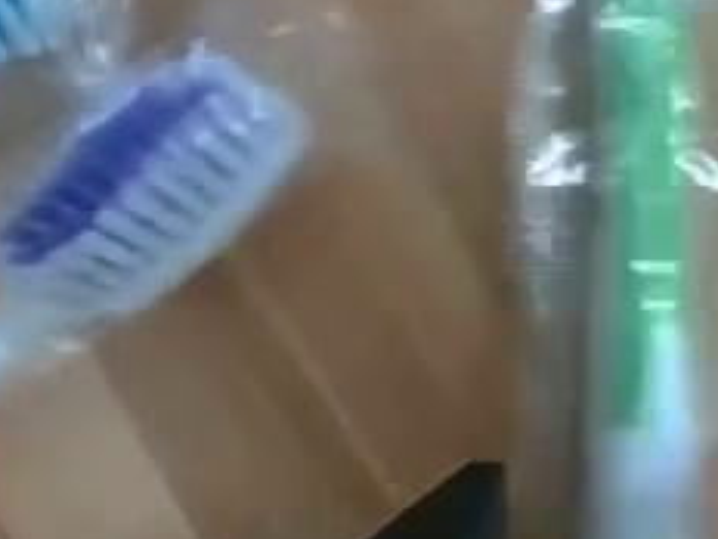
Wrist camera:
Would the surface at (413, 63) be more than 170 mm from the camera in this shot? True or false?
false
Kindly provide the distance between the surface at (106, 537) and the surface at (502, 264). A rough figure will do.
roughly 53 mm
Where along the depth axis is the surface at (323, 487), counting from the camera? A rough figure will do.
roughly 114 mm
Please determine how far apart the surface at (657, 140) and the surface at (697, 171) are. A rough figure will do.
roughly 6 mm
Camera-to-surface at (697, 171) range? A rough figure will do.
roughly 108 mm
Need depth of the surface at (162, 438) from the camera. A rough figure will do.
roughly 117 mm
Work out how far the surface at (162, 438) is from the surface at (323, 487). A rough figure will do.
roughly 18 mm
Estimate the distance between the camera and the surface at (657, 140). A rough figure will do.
roughly 108 mm
